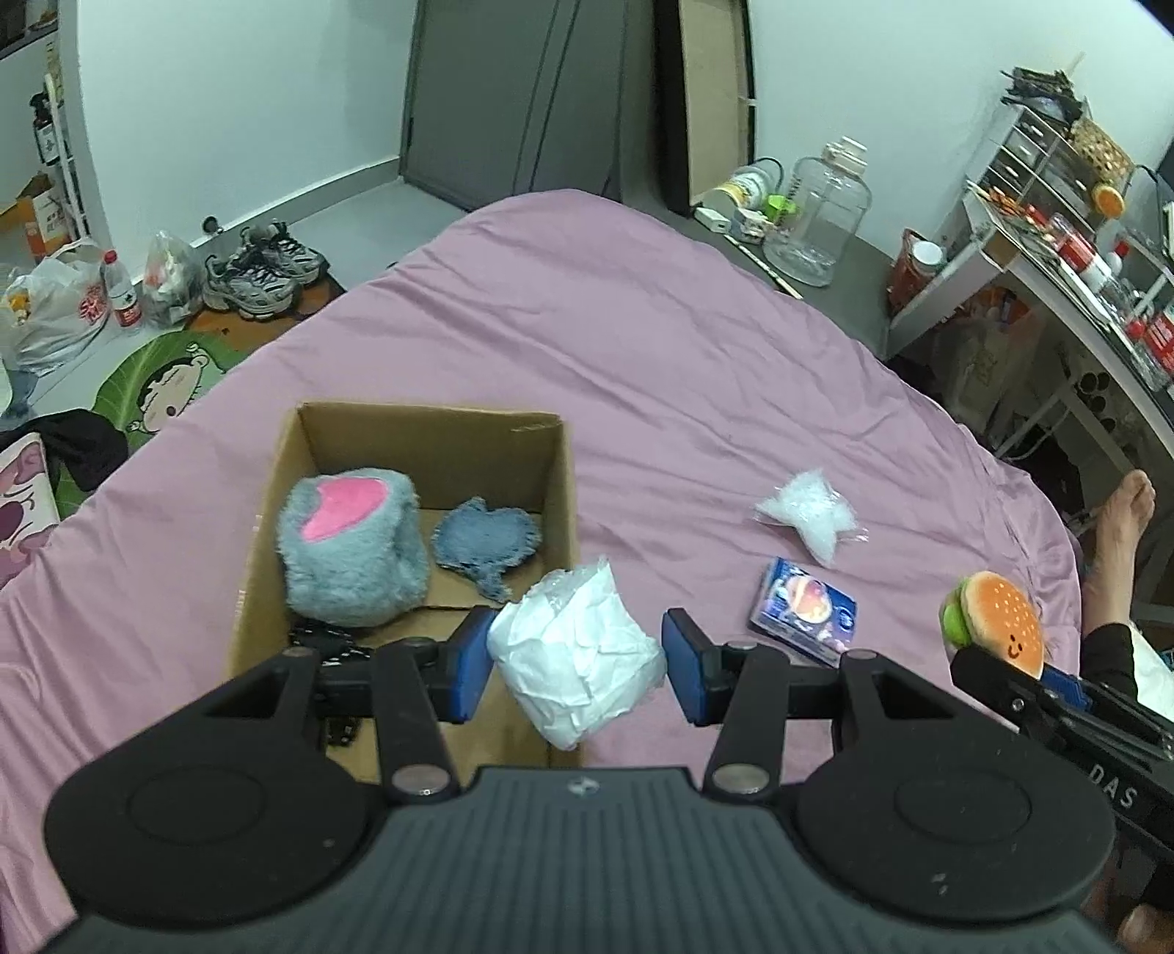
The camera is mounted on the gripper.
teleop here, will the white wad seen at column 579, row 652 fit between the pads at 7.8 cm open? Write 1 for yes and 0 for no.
1

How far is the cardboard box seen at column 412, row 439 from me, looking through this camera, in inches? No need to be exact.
approx. 11 in

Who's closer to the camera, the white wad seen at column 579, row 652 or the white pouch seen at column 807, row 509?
the white wad

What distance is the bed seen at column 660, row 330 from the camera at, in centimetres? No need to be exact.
approx. 48 cm

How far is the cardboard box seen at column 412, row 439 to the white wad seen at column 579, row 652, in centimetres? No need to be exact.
approx. 20 cm

